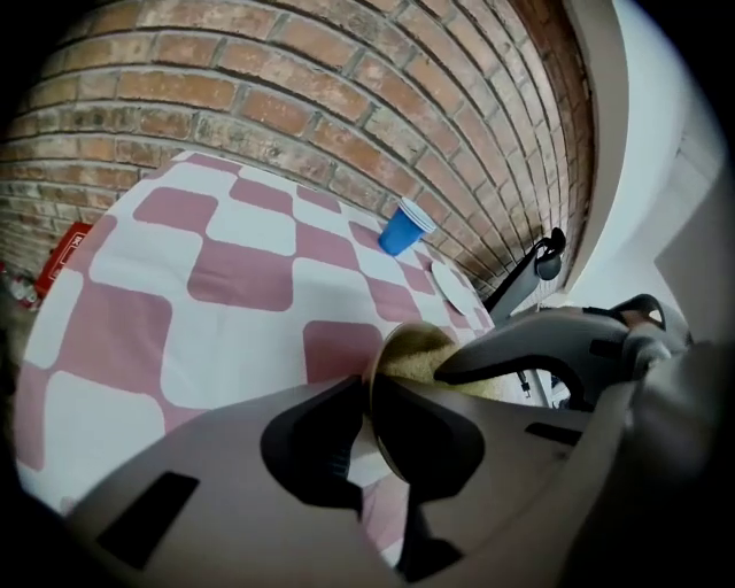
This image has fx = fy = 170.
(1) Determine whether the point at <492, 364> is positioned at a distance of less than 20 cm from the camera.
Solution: Yes
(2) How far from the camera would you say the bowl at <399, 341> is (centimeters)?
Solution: 13.9 cm
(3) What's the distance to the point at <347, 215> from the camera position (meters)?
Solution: 0.302 m
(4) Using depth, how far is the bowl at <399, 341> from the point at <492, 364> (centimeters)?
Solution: 7.2 cm
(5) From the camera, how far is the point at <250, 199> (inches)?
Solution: 7.1 in
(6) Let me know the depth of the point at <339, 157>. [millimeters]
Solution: 256 mm
